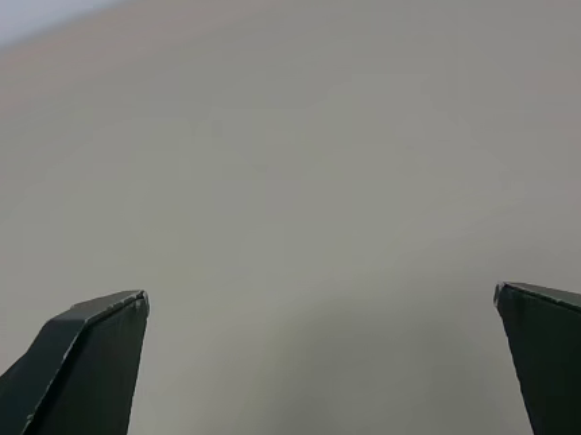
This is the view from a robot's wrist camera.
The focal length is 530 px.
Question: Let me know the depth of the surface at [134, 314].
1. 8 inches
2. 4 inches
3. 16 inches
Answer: 2. 4 inches

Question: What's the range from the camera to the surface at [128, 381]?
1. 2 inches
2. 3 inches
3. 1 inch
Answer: 2. 3 inches

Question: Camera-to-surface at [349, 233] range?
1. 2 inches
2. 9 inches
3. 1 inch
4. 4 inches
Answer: 2. 9 inches

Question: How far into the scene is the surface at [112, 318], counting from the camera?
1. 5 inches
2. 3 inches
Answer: 2. 3 inches

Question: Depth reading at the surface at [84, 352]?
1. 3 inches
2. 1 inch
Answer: 1. 3 inches

